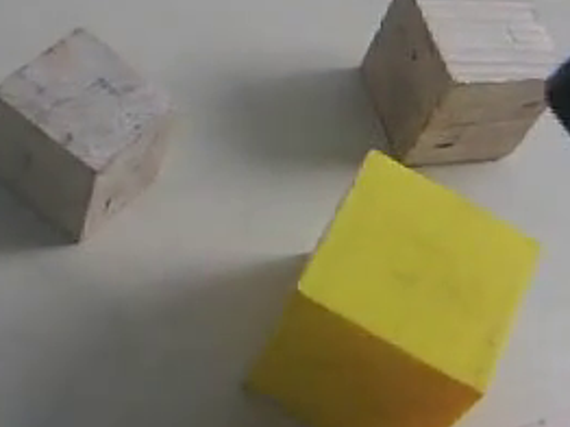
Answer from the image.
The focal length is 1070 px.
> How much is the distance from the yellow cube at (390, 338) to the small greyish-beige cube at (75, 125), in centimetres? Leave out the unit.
11.3
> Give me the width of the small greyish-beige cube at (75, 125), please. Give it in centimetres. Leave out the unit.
5.4
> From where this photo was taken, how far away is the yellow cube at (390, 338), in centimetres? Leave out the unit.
28.4
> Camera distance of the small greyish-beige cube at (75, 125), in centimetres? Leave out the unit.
31.1
